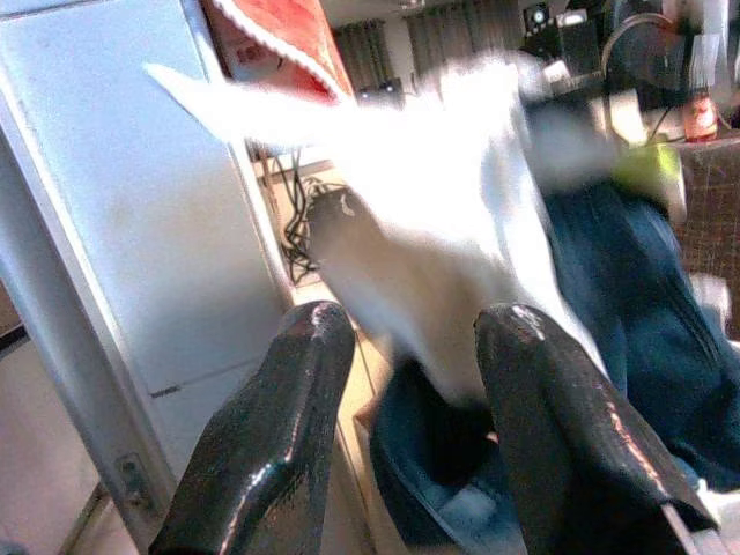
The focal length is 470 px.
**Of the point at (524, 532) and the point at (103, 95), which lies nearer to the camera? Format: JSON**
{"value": "point at (524, 532)"}

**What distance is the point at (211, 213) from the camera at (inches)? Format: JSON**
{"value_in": 13.8}

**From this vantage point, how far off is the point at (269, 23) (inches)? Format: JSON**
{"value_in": 14.1}

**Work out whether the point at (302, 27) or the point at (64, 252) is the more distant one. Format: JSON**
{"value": "point at (302, 27)"}

